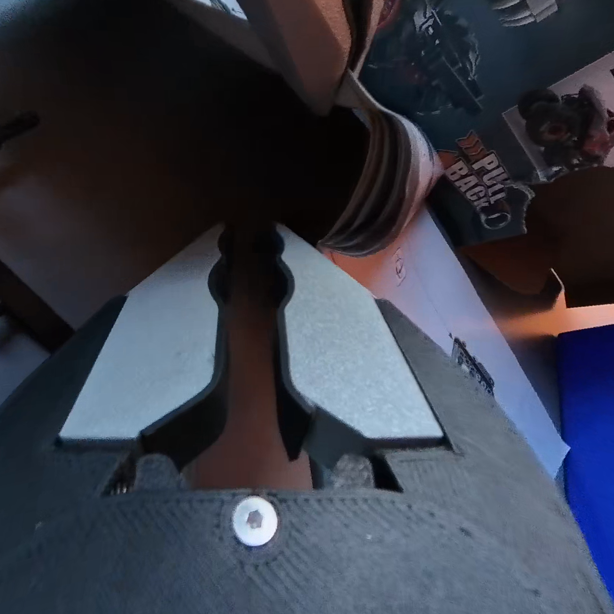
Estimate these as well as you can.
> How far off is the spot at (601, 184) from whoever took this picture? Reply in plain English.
Looking through the camera, the spot at (601, 184) is about 23.5 centimeters away.
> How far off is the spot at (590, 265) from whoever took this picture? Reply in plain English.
Looking through the camera, the spot at (590, 265) is about 28.7 centimeters away.
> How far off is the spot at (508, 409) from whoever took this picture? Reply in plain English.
Looking through the camera, the spot at (508, 409) is about 24.4 centimeters away.
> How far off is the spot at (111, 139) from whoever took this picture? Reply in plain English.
Looking through the camera, the spot at (111, 139) is about 13.1 centimeters away.
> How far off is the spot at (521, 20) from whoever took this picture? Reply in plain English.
Looking through the camera, the spot at (521, 20) is about 16.0 centimeters away.
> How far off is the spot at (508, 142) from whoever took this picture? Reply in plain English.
Looking through the camera, the spot at (508, 142) is about 19.3 centimeters away.
